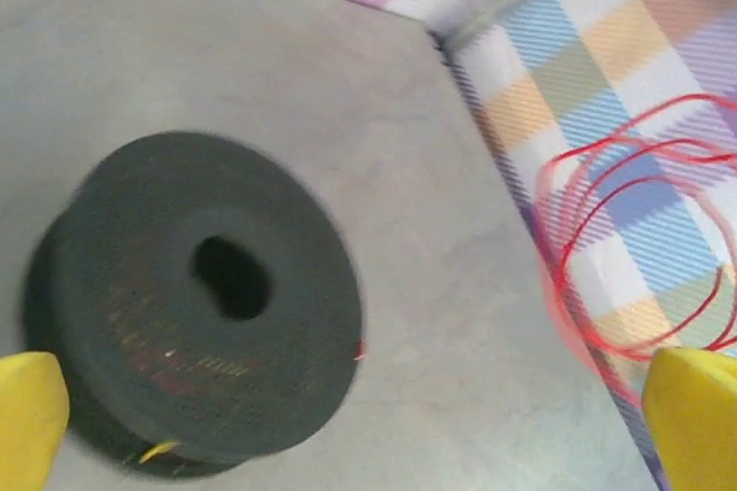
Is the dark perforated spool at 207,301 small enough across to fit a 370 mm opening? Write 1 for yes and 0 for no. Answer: 1
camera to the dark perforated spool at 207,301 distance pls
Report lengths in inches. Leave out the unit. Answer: 12.6
